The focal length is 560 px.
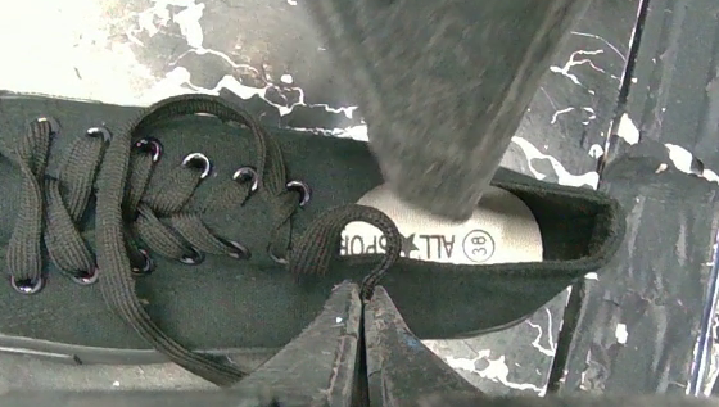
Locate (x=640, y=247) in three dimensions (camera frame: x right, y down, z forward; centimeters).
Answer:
(12.9, 2.0, 25.0)

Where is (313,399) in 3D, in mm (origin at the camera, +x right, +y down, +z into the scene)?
(-6, 27, 74)

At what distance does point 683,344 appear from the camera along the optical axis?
24.4 cm

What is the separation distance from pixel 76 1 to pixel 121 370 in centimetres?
14.6

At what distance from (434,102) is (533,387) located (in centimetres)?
18.5

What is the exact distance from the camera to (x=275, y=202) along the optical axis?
0.517 feet

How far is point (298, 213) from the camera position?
16.1 cm

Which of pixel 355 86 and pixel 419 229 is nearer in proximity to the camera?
pixel 355 86

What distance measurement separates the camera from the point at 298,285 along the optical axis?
0.572 ft

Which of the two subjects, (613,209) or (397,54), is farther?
(613,209)

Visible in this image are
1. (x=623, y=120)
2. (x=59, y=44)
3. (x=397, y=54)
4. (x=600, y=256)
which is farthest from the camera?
(x=623, y=120)

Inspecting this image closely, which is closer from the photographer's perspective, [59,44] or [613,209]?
[613,209]

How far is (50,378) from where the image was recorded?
0.650 feet

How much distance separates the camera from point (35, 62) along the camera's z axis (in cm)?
22.0

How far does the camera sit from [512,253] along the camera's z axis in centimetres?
18.3

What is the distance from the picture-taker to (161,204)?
0.545 feet

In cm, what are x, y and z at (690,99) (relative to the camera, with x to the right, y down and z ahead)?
(16.2, -5.1, 26.9)

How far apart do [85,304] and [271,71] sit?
0.12 meters

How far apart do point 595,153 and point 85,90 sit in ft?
0.72

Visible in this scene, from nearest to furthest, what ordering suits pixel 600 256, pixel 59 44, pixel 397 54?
1. pixel 397 54
2. pixel 600 256
3. pixel 59 44

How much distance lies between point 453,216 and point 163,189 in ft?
0.35

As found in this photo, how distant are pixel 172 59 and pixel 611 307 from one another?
21.6 centimetres

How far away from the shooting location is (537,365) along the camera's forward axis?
0.753ft
